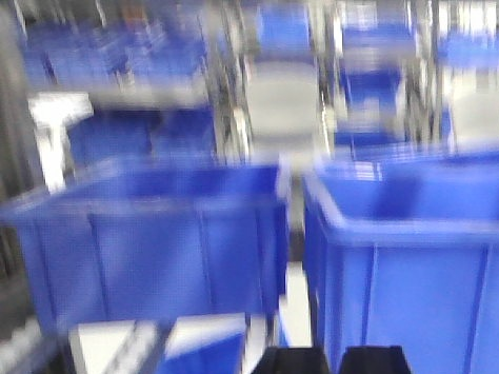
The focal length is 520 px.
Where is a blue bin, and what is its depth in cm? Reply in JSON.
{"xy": [160, 239], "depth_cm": 65.3}
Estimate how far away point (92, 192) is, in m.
0.818
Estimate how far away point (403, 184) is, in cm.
79.1
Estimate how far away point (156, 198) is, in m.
0.950
